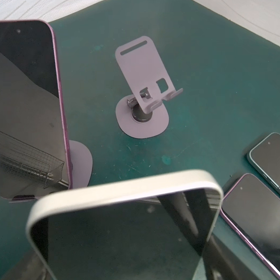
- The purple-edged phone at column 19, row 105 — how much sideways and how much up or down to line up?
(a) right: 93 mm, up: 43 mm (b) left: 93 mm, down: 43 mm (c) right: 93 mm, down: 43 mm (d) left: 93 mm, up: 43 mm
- (d)
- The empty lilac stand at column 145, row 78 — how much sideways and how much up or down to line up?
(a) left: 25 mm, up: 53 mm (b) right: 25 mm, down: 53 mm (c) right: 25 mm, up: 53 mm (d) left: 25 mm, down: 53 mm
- (c)
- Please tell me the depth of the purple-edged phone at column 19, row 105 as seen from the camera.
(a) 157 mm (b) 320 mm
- (a)
